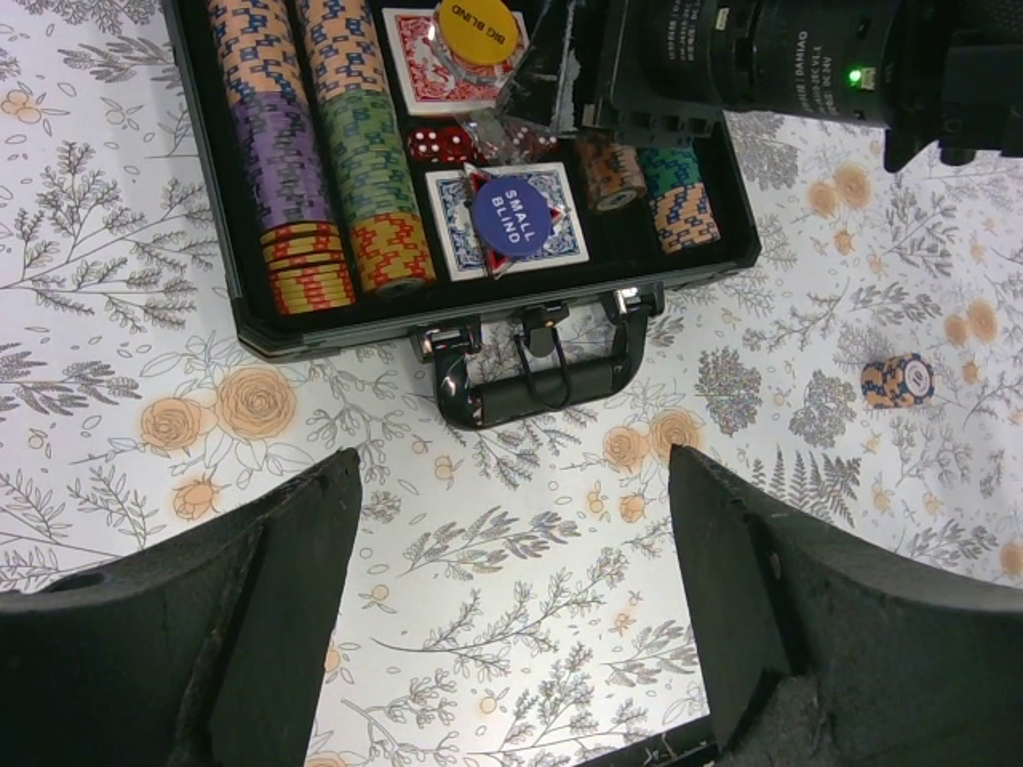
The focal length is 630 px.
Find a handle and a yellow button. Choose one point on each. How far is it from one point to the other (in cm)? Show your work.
Handle: at (485, 406), depth ≈ 35.2 cm
Yellow button: at (477, 27), depth ≈ 36.5 cm
Gap in the image plane ≈ 22.2 cm
Depth gap = 36.5 − 35.2 = 1.3 cm
Distance = √(gap in the image plane² + depth gap²) = √(22.2² + 1.3²) = 22.2 cm
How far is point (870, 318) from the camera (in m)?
0.510
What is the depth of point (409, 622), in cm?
34.1
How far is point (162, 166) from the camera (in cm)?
32.7
